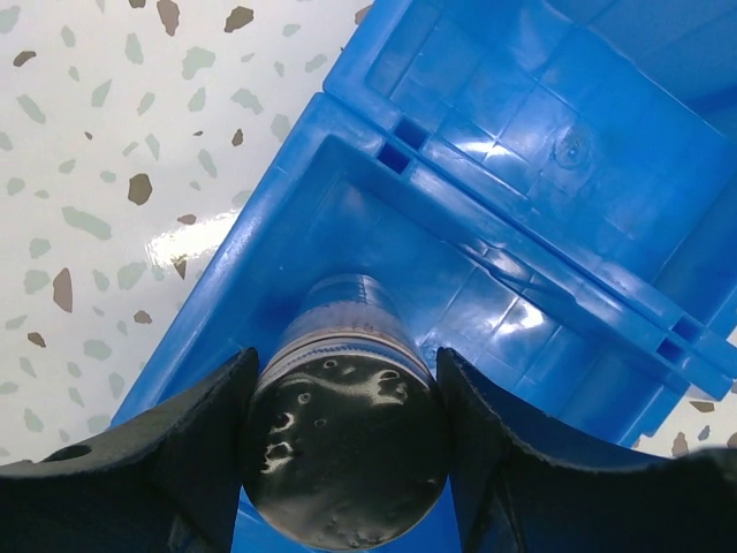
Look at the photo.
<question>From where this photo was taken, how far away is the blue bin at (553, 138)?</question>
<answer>About 27.3 cm</answer>
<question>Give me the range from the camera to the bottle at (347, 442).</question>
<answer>About 11.1 cm</answer>
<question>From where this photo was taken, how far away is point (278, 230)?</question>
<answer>About 17.8 cm</answer>
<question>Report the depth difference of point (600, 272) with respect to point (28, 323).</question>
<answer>About -10.3 cm</answer>
